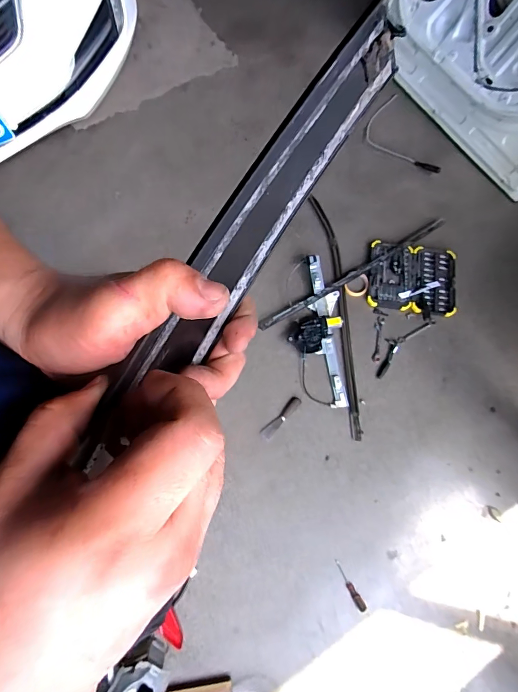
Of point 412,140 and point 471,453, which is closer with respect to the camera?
point 471,453

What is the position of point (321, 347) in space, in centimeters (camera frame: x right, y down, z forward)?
(20.8, 0.6, 132.7)

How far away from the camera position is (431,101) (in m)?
1.60

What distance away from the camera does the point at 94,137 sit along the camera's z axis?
1.64 metres

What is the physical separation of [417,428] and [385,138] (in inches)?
44.43

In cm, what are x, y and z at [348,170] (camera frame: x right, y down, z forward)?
(34.0, -66.5, 150.9)

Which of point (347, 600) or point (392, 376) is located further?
point (392, 376)

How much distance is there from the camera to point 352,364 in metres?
1.35

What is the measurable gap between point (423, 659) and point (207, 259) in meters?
1.38

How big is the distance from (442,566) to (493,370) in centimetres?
64.7

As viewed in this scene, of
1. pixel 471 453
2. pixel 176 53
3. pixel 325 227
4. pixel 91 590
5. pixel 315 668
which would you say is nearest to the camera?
pixel 91 590

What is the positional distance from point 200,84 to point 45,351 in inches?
73.32

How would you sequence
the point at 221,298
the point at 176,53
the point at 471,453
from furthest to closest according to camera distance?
the point at 176,53 → the point at 471,453 → the point at 221,298

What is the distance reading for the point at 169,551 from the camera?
145 mm

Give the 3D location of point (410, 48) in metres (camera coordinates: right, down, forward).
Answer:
(0.594, -1.165, 1.552)

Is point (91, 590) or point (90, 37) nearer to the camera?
point (91, 590)

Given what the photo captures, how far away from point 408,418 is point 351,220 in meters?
0.74

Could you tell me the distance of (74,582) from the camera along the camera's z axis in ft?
0.44

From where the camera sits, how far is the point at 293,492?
4.113 ft

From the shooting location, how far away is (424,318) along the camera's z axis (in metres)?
1.38

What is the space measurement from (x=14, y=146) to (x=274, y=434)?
50.46 inches

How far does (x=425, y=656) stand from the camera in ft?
3.65

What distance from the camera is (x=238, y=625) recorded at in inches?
44.40
